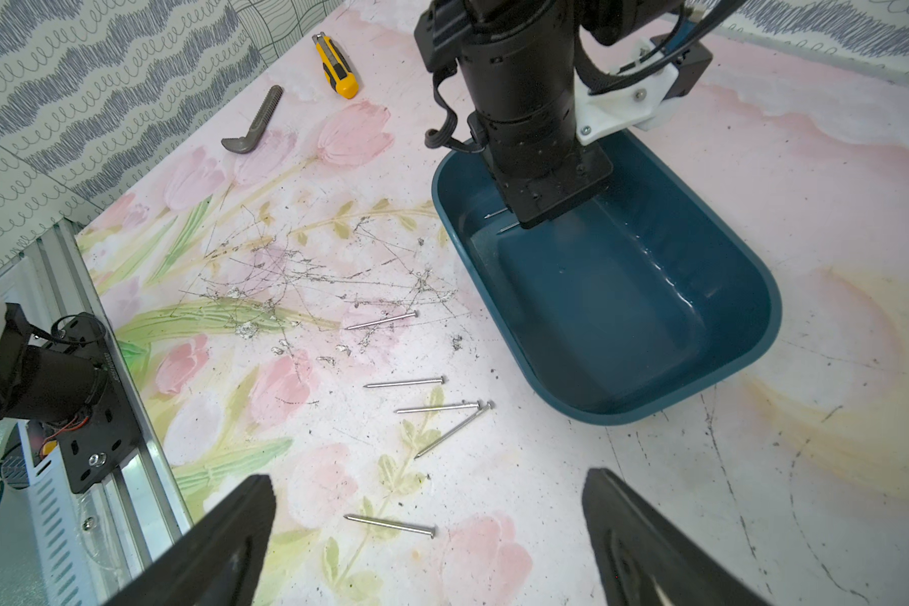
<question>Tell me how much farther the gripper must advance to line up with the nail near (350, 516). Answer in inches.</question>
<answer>roughly 4 in</answer>
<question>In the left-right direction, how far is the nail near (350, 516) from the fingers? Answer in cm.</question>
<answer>left: 6 cm</answer>
